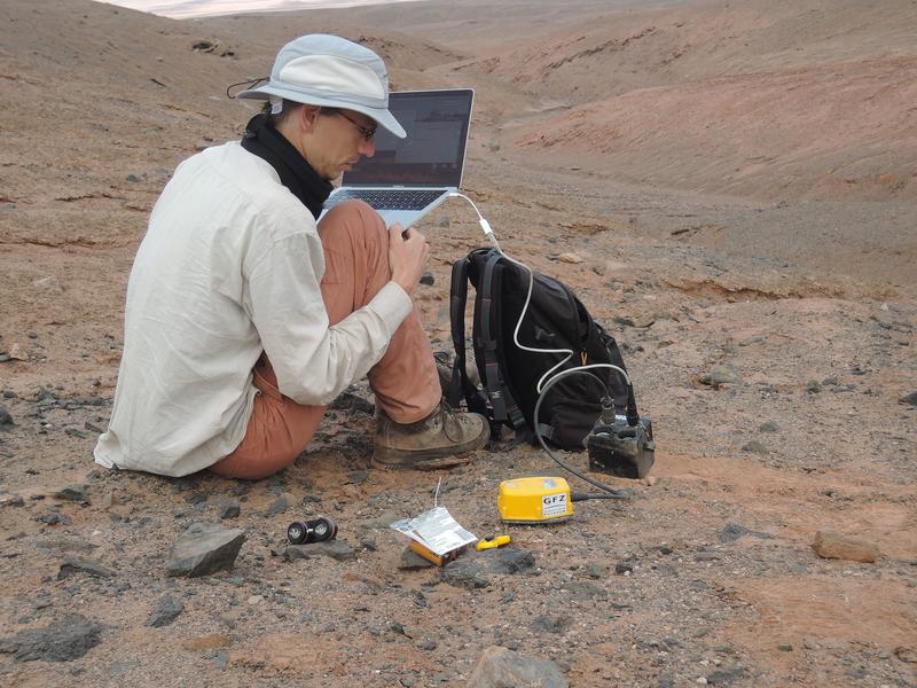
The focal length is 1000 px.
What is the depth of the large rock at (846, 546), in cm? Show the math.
Opposite edges: (811, 543), (878, 550)
Physical span ~ 18.6 cm
Apparent span = sqrt((878 - 811)**2 + (550 - 543)**2) = 67 px
Depth = focal length * physical span / apparent span = 1000 * 18.6 / 67 = 277.6 cm
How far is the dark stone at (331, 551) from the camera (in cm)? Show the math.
Opposite edges: (300, 546), (357, 552)
Physical span ~ 16.5 cm
Apparent span = sqrt((357 - 300)**2 + (552 - 546)**2) = 57 px
Depth = focal length * physical span / apparent span = 1000 * 16.5 / 57 = 289.5 cm
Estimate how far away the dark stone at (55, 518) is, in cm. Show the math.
Opposite edges: (36, 520), (70, 517)
Physical span ~ 10.4 cm
Apparent span = sqrt((70 - 36)**2 + (520 - 517)**2) = 34 px
Depth = focal length * physical span / apparent span = 1000 * 10.4 / 34 = 305.9 cm
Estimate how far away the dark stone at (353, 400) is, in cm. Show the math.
Opposite edges: (330, 406), (375, 413)
Physical span ~ 19.8 cm
Apparent span = sqrt((375 - 330)**2 + (413 - 406)**2) = 46 px
Depth = focal length * physical span / apparent span = 1000 * 19.8 / 46 = 430.4 cm
